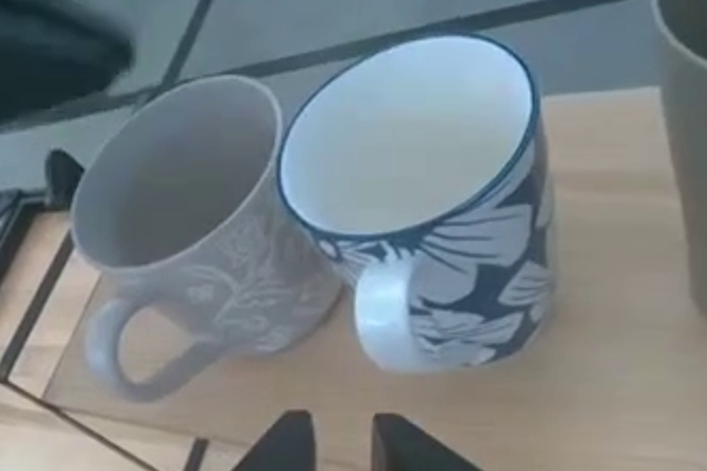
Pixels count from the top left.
<question>If the robot turned its wrist camera as little as possible so that the grey mug at pixel (207, 190) just slipped out of view, would it turn left or right?</question>
<answer>Right</answer>
<question>Raising the minimum range of a depth filter until one of the white mug at pixel (414, 171) or the grey mug at pixel (207, 190) is dropped, which goes first?</question>
<answer>The white mug</answer>
<question>From the camera's view, does putting your hand on the right side of the grey mug at pixel (207, 190) and pushing move the grey mug at pixel (207, 190) toward the white mug at pixel (414, 171)?</question>
<answer>No</answer>
<question>After exchanging the positions of the grey mug at pixel (207, 190) and the white mug at pixel (414, 171), would the camera see the white mug at pixel (414, 171) as the nearer of the two?</question>
<answer>No</answer>
